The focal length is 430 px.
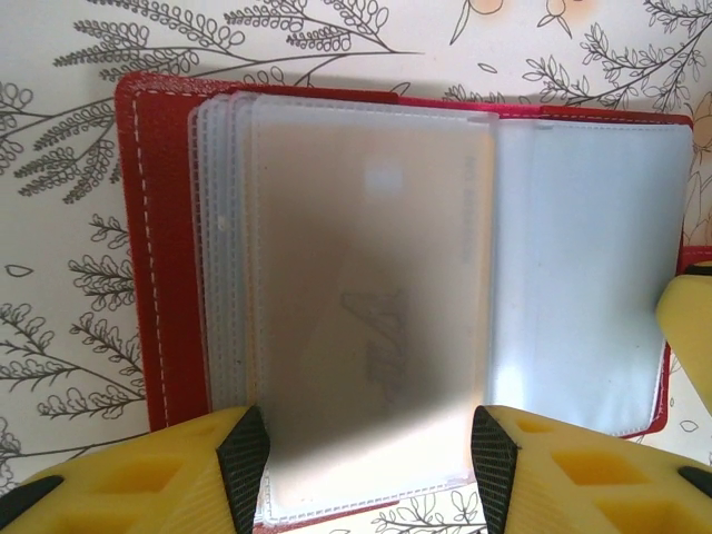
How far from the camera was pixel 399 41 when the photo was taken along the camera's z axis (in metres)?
0.104

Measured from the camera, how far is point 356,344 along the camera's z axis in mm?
99

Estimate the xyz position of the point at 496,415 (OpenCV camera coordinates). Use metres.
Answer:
(0.026, 0.028, 0.082)

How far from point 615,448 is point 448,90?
8.7cm

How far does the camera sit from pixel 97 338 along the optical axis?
0.296 feet

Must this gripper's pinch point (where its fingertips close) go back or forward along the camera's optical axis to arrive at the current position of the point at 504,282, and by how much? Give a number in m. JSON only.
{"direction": "forward", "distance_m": 0.018}

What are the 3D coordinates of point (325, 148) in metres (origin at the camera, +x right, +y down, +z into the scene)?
(-0.007, -0.025, 0.090)

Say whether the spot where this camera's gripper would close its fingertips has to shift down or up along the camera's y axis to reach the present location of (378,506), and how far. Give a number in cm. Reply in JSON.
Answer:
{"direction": "down", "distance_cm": 2.9}

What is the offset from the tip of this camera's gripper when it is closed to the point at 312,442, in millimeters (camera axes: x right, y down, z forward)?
(-13, 6, 5)

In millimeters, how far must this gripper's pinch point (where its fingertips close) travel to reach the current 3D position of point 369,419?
9

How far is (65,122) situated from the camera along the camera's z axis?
84 millimetres

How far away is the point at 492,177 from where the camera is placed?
0.349 ft

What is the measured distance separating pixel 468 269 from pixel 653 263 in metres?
0.066

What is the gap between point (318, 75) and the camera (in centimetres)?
9.9

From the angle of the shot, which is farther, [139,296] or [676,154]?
[676,154]

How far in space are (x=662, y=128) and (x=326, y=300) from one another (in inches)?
4.41

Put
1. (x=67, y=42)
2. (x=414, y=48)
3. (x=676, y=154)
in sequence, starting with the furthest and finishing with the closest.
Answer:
(x=676, y=154) → (x=414, y=48) → (x=67, y=42)

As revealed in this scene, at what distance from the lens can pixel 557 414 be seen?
4.89 inches

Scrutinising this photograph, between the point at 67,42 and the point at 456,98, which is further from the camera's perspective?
the point at 456,98

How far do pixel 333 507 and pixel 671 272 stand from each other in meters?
0.121

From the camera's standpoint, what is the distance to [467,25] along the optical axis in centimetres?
10.9

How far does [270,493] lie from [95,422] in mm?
41

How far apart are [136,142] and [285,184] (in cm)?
3.0

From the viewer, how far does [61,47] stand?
0.082 meters

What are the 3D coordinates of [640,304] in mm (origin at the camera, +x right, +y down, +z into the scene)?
(85, 11, 130)

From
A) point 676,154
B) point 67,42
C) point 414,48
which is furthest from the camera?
point 676,154
